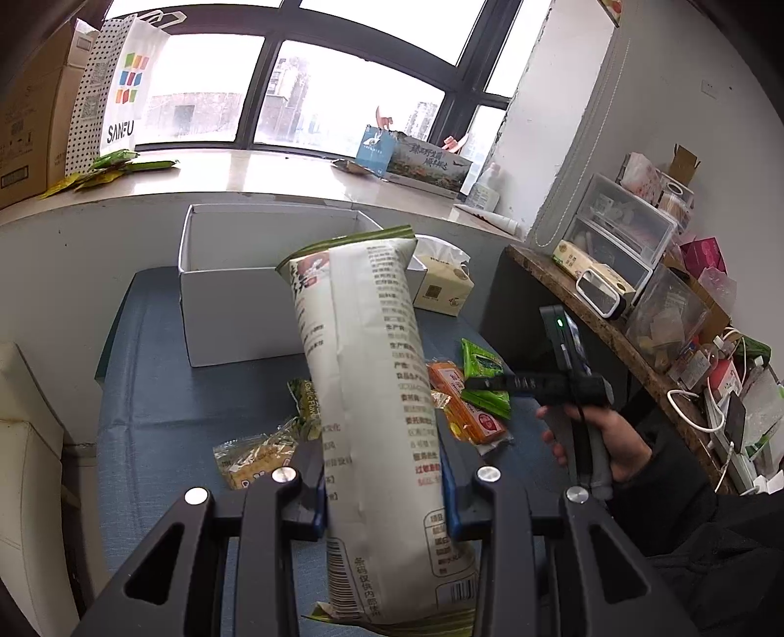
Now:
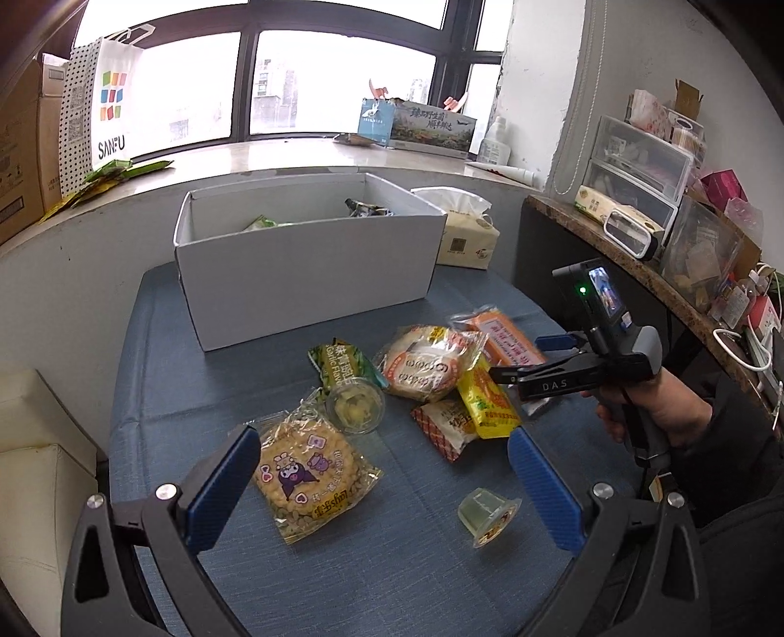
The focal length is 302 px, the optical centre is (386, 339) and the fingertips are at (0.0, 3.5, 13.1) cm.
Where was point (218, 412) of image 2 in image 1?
[203, 428]
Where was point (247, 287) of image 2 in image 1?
[239, 317]
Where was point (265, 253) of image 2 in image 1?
[260, 289]
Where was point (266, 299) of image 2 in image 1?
[255, 329]
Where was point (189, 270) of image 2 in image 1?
[190, 294]
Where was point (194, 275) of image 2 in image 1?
[194, 299]
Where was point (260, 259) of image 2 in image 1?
[255, 295]
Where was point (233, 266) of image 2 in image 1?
[230, 298]
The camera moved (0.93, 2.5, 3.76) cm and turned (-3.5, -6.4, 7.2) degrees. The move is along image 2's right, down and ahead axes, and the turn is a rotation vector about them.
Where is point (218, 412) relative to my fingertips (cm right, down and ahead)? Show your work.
Match in image 1: (203, 428)
Lens distortion: too large to triangulate
Depth ≈ 22.7 cm
Right of the camera ≈ -14.6 cm
Down from the camera ≈ 6.4 cm
Offset = (right, down, depth) - fingertips = (-14.6, 6.4, 22.7) - (0.0, 3.5, 13.1) = (-14.6, 2.9, 9.6) cm
Would closing now pinch that exact spot? no
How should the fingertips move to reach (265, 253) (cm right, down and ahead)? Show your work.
Match in image 1: (260, 289)
Lens distortion: too large to triangulate
Depth ≈ 24.3 cm
Right of the camera ≈ -10.7 cm
Down from the camera ≈ -7.6 cm
Offset = (right, down, depth) - fingertips = (-10.7, -7.6, 24.3) - (0.0, 3.5, 13.1) = (-10.7, -11.1, 11.2) cm
Would closing now pinch that exact spot? no
